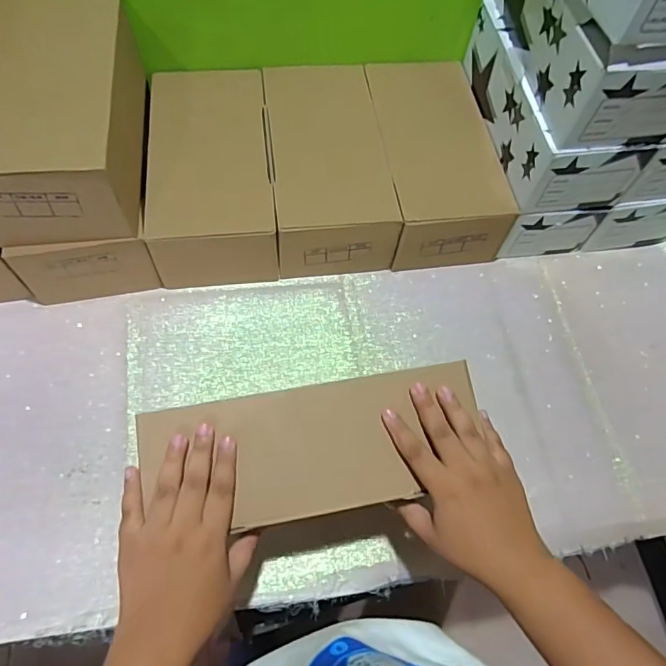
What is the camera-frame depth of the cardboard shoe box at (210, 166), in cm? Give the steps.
Edge pixels: (198, 71), (213, 285)
True size parallel to the image plane ≈ 27.2 cm
Apparent size = √((213 - 198)² + (285 - 71)²) = 215 px
Focal length ≈ 500 px
Depth = focal length × true size / apparent size = 500 × 27.2 / 215 = 63.3 cm
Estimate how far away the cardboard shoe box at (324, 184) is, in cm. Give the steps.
Edge pixels: (325, 66), (343, 273)
True size parallel to the image plane ≈ 27.1 cm
Apparent size = √((343 - 325)² + (273 - 66)²) = 208 px
Depth = focal length × true size / apparent size = 500 × 27.1 / 208 = 65.1 cm
